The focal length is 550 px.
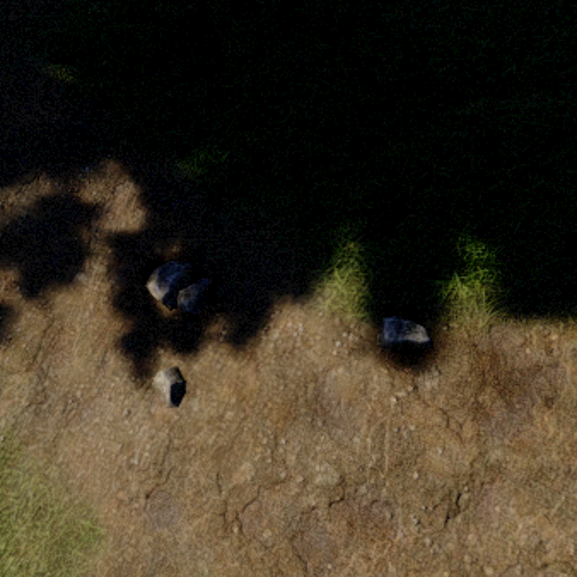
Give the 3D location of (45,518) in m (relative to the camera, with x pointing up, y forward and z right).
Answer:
(-1.23, 2.83, -1.32)

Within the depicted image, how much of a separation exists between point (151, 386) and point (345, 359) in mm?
1075

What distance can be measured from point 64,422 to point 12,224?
1497mm

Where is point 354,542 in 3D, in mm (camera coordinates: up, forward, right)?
(-1033, 2401, 240)

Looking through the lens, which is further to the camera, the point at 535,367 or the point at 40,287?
the point at 40,287

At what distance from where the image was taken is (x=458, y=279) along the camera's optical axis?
9.35 feet

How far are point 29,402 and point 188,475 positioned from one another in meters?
1.16

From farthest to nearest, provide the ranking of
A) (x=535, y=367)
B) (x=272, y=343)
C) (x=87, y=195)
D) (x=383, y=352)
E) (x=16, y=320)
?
1. (x=87, y=195)
2. (x=16, y=320)
3. (x=272, y=343)
4. (x=383, y=352)
5. (x=535, y=367)

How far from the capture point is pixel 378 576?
7.65 feet

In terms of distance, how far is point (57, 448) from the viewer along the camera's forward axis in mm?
2979

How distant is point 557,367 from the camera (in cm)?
254

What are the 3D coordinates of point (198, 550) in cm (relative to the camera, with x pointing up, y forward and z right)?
(-119, 255, -43)

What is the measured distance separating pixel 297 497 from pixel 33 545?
146 cm

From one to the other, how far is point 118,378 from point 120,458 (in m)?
0.45

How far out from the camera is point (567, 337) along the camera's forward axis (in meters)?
2.60

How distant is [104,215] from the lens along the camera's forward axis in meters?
3.58

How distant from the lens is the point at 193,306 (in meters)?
3.11

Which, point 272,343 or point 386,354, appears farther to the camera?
point 272,343

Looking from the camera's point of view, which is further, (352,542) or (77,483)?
(77,483)

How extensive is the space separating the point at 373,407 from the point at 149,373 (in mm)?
1231

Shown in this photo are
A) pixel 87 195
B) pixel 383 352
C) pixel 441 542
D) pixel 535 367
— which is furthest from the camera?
pixel 87 195

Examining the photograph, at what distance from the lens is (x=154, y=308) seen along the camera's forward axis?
3232 millimetres

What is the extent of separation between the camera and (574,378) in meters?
2.51
